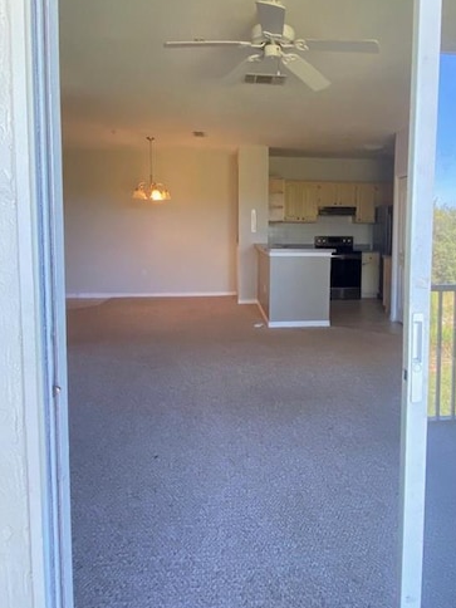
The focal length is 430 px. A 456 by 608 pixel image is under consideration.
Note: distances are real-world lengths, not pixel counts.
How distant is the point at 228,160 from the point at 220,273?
210 centimetres

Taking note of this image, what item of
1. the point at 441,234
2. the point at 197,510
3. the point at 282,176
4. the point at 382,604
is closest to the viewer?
the point at 441,234

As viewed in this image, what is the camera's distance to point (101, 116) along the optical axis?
536 cm

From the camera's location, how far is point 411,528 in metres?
0.95

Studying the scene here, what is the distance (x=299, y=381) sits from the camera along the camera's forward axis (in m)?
3.87

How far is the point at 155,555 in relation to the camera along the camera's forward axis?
6.42ft

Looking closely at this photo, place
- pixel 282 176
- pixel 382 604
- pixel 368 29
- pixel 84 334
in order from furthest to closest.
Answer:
pixel 282 176, pixel 84 334, pixel 368 29, pixel 382 604

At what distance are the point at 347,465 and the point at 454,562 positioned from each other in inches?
48.0

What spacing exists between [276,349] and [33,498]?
3.99m

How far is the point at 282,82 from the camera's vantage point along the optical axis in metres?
3.65

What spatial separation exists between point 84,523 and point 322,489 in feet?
3.74

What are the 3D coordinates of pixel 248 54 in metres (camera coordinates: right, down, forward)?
(0.16, -1.89, 3.10)

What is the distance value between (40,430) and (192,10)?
271 cm

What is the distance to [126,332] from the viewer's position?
227 inches

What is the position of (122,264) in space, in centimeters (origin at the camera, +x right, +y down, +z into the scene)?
(-186, -78, 818)

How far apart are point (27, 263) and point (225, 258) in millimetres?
7339

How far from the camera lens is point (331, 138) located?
623 centimetres

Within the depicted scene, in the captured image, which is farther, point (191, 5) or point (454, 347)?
point (191, 5)

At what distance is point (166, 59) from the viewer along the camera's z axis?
339cm

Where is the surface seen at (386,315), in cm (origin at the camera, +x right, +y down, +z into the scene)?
(246, 16, 648)

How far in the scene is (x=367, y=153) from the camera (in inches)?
298

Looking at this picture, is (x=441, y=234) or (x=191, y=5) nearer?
(x=441, y=234)

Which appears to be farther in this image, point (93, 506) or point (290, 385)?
point (290, 385)
